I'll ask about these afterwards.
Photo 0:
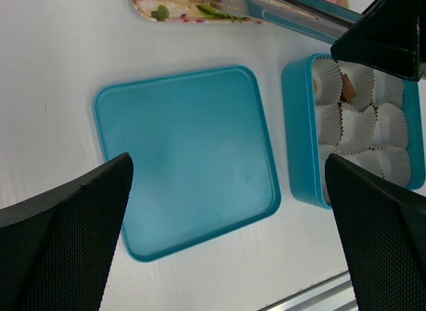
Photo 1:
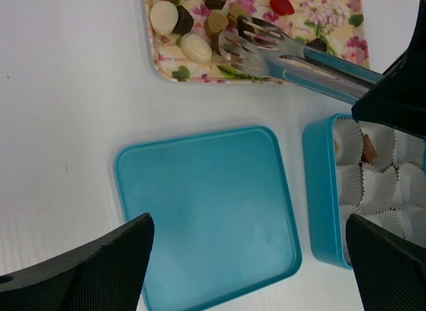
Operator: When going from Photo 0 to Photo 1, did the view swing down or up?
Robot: Up.
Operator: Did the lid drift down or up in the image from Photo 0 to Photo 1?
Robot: Down.
